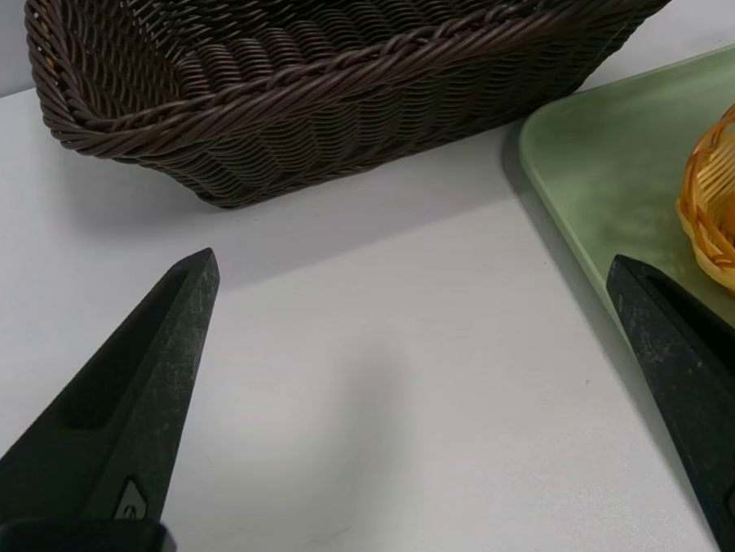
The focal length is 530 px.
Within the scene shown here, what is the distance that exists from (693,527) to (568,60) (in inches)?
8.38

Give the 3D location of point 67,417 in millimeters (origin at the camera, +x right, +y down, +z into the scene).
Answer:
(-43, 20, 75)

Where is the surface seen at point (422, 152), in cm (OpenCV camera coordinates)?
(3.2, -7.1, 30.6)

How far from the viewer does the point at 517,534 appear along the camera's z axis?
0.207 meters

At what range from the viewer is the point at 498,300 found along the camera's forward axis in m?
0.257

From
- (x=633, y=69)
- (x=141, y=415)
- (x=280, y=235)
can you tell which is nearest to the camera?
(x=141, y=415)

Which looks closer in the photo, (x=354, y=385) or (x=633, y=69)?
(x=354, y=385)

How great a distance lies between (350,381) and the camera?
245mm

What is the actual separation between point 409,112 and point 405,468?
166 millimetres

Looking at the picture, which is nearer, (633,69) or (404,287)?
(404,287)

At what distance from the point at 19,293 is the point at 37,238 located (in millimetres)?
36

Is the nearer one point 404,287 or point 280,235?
point 404,287

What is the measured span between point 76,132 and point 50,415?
15.9 centimetres

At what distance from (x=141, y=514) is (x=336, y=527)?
155 mm

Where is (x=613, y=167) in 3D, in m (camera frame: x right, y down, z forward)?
(0.133, -0.058, 0.284)

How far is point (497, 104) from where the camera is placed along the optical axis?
28.2 centimetres

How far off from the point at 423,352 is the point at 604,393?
0.082 m

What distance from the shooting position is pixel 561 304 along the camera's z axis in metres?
0.252

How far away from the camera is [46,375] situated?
0.264 meters

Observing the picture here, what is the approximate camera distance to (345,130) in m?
0.252

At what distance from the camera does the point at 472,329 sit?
25.1 centimetres

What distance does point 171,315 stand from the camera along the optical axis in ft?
0.316

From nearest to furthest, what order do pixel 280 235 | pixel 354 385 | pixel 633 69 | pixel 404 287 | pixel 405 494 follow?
pixel 405 494 < pixel 354 385 < pixel 404 287 < pixel 280 235 < pixel 633 69
